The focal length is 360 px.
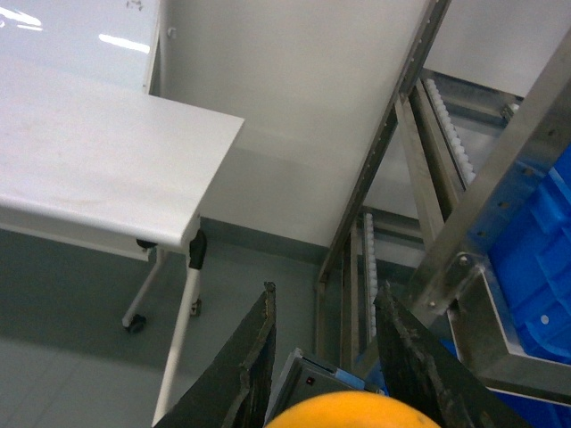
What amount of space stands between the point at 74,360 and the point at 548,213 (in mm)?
1201

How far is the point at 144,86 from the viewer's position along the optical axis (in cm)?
89.2

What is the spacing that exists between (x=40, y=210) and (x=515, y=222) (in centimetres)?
67.8

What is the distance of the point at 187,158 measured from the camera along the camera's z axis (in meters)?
0.696

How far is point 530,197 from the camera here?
48.3cm

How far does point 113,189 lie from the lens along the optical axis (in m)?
0.571

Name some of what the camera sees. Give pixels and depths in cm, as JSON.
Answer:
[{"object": "box", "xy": [535, 259], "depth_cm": 46.9}, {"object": "rack", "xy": [419, 134], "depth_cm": 87.8}, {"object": "yellow button", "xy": [357, 413], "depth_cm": 6.3}]

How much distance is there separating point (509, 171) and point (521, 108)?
76 millimetres

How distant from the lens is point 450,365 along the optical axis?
0.237 ft

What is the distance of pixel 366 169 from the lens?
1117 mm

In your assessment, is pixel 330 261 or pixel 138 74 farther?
pixel 330 261

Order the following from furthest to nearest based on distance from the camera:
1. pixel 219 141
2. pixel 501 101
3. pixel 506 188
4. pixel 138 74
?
1. pixel 501 101
2. pixel 138 74
3. pixel 219 141
4. pixel 506 188

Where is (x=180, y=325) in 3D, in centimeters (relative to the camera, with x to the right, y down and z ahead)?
(-27.5, 25.0, 90.4)

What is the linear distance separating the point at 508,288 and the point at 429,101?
2.181 ft

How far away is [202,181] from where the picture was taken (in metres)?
0.647

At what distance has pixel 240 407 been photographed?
0.062 metres

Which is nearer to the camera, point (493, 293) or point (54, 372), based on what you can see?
point (493, 293)

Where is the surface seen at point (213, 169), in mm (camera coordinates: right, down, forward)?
(-146, -108, 685)
